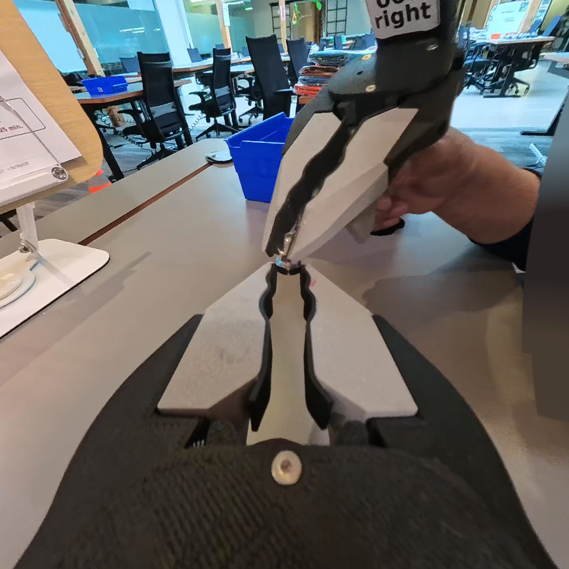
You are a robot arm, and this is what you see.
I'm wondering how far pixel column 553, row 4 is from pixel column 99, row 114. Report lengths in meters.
8.560 m

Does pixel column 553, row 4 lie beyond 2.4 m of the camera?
Yes

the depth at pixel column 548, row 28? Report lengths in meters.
4.717 m

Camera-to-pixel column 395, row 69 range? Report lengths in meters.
0.151 m

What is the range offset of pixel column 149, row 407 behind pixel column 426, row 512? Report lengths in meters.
0.022 m

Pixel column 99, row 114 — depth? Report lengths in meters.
4.419 m

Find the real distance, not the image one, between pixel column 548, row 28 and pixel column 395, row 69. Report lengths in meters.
8.093 m

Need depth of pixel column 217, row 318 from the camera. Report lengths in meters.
0.094 m

